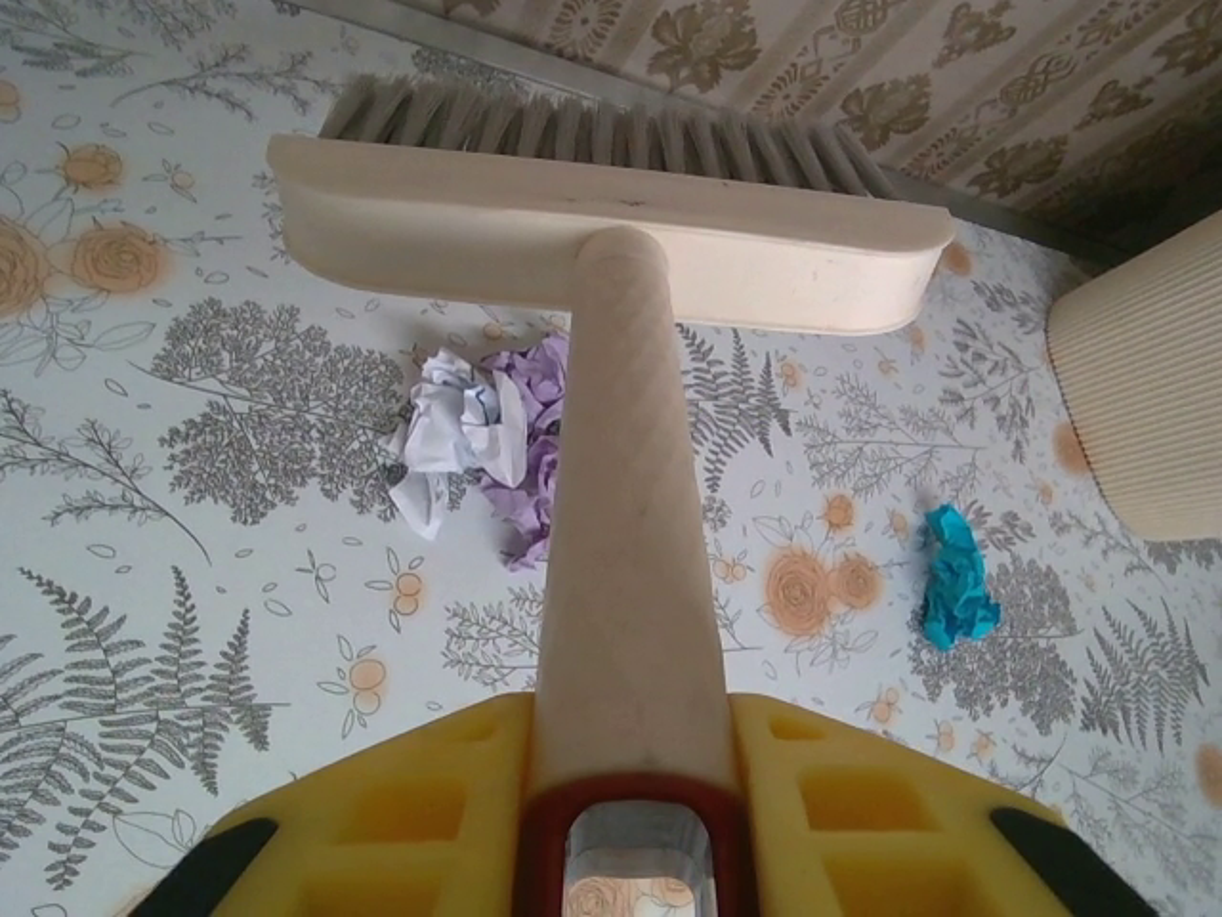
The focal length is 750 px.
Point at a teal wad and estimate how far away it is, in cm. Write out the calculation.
Pixel: (955, 579)
Endpoints: (961, 514), (961, 639)
Apparent size = 639 - 514 = 125 px
Physical size ~ 6.9 cm
Distance from the camera = focal length * physical size / apparent size = 750 * 6.9 / 125 = 41.4 cm
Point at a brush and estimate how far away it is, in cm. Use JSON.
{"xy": [611, 213], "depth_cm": 15.3}
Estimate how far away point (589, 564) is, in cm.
9.3
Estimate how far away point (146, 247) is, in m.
0.285
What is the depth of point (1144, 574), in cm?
52.9
